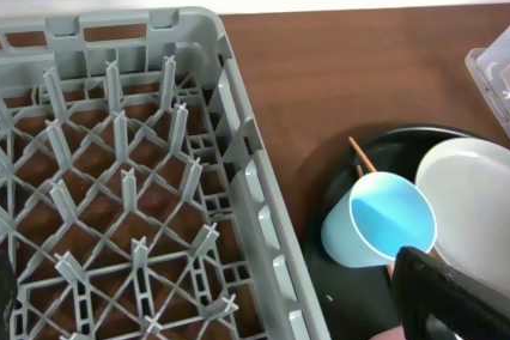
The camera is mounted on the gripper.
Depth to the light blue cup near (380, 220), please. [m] 0.350 m
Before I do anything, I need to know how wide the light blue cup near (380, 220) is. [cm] 9.7 cm
